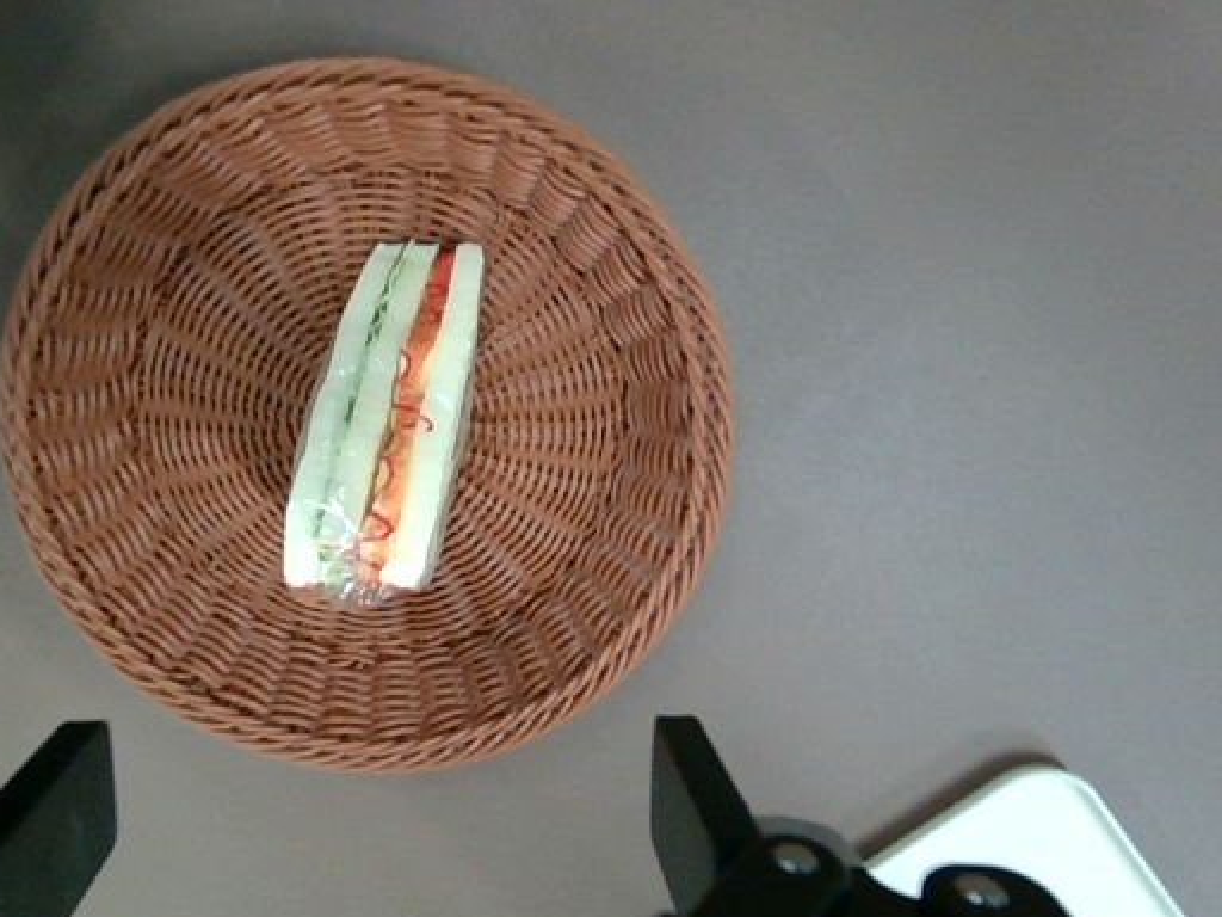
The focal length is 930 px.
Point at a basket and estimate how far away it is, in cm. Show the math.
Position in the image: (187, 285)
Endpoints: (365, 60), (365, 770)
Apparent span = 770 − 60 = 710 px
True span ≈ 29.2 cm
Depth = focal length × true span / apparent span = 930 × 29.2 / 710 = 38.2 cm
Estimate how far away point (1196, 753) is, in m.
0.465
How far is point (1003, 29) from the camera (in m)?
0.388
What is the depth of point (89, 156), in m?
0.398
